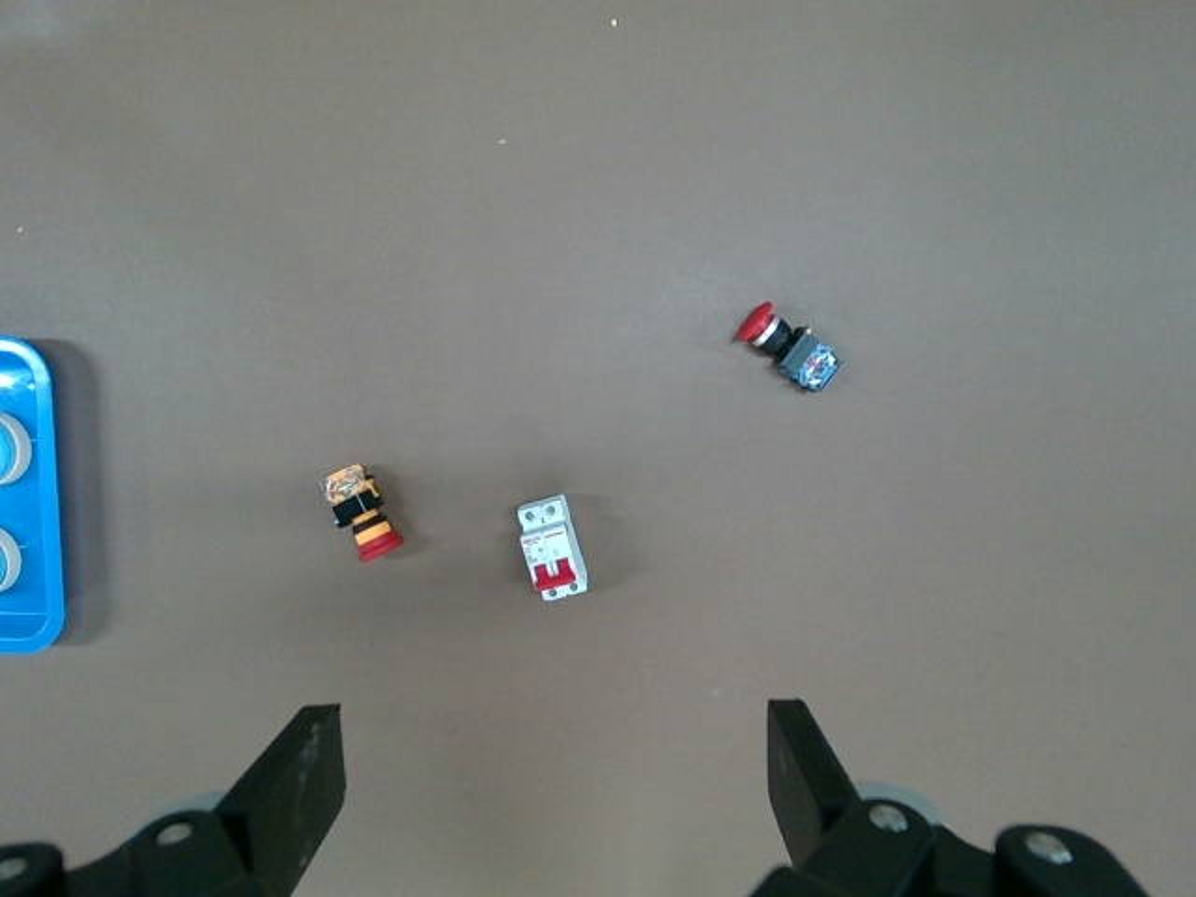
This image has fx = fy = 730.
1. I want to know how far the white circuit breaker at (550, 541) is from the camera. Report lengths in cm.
55.0cm
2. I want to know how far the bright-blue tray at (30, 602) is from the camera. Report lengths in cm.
62.0cm
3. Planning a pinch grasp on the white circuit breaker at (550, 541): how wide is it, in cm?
4.0cm
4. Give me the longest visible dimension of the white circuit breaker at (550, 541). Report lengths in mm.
77mm
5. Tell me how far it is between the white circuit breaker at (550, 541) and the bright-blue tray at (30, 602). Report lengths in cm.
46.5cm
